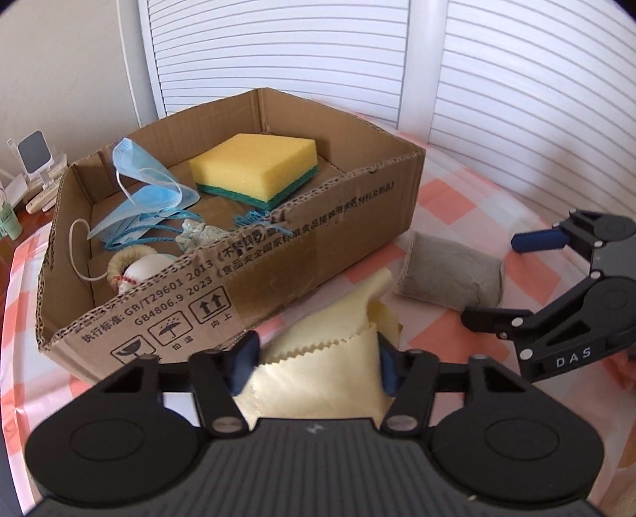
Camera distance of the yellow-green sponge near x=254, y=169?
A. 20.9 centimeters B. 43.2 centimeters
A
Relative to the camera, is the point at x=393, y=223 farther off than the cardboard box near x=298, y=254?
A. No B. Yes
B
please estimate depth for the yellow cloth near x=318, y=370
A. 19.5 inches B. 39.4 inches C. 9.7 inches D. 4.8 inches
D
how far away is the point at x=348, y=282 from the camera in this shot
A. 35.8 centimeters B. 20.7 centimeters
B
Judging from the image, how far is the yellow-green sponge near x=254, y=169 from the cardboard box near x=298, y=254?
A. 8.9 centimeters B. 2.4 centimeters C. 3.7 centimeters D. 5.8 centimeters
A
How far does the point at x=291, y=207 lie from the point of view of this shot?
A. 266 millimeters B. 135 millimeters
B
